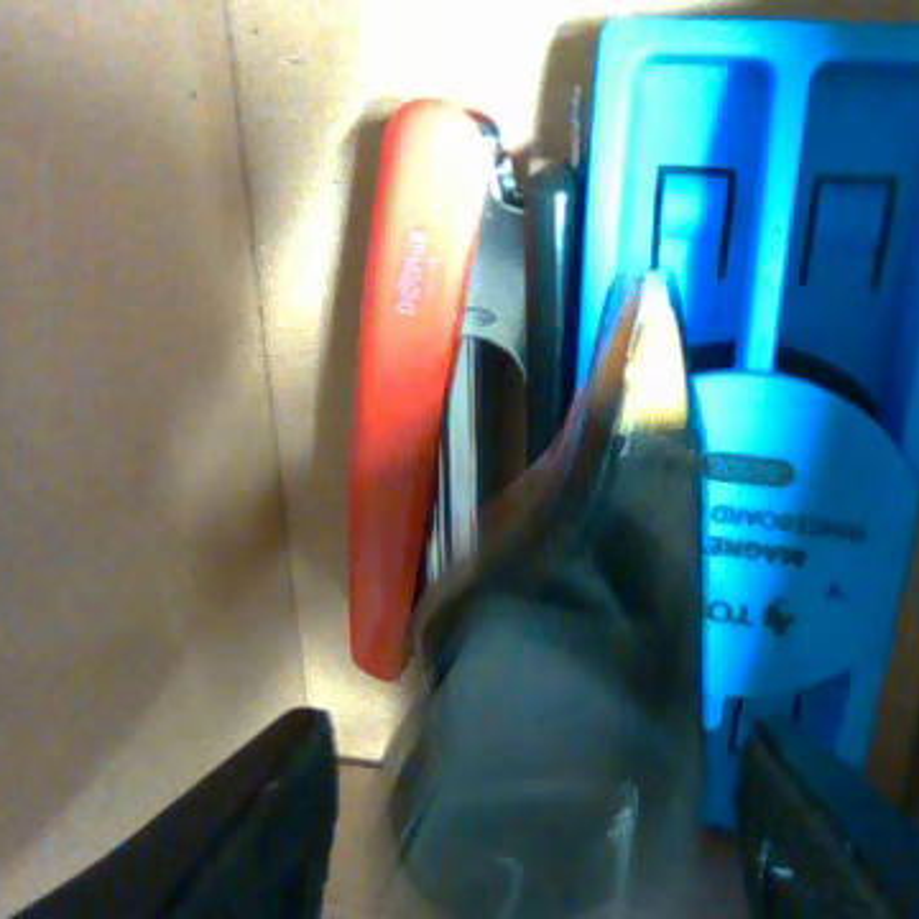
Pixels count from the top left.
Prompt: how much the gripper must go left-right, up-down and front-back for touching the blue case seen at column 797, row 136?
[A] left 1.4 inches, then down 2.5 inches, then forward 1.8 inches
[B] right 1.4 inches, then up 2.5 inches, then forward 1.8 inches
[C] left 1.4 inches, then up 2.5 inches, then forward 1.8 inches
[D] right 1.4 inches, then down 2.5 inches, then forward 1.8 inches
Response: [B]

